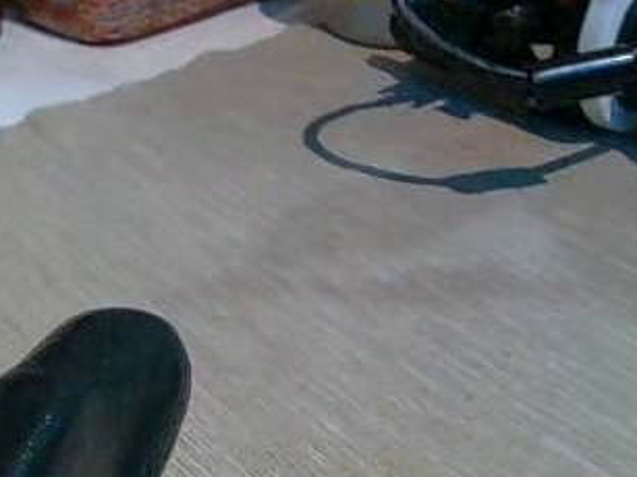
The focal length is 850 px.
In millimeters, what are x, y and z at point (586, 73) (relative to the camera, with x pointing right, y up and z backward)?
(88, 54, -276)

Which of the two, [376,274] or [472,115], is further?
[472,115]

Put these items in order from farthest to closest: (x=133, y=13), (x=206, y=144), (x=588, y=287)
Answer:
1. (x=133, y=13)
2. (x=206, y=144)
3. (x=588, y=287)

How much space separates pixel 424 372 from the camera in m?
0.22

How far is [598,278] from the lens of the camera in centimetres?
24.8

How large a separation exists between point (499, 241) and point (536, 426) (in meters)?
0.08

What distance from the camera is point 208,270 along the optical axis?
259 mm

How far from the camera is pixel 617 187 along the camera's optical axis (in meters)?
0.29

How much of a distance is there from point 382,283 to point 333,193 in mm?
56

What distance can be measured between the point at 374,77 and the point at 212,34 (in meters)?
0.10

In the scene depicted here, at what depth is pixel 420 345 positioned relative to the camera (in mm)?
225

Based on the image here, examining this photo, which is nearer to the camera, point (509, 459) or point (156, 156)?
point (509, 459)

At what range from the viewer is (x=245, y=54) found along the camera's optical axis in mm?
409

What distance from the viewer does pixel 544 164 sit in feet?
1.01

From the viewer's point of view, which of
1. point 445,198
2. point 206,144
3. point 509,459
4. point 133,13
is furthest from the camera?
point 133,13

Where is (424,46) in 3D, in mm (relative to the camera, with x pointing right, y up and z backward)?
(39, 69, -308)

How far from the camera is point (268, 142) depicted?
33.1cm

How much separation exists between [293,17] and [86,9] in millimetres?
107

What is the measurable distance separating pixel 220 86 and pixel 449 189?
0.13 metres

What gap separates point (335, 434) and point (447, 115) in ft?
0.60

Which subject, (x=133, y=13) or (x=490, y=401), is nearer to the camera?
(x=490, y=401)

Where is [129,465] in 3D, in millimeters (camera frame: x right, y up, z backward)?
(-19, -23, -86)

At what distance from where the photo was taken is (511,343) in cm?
22.5
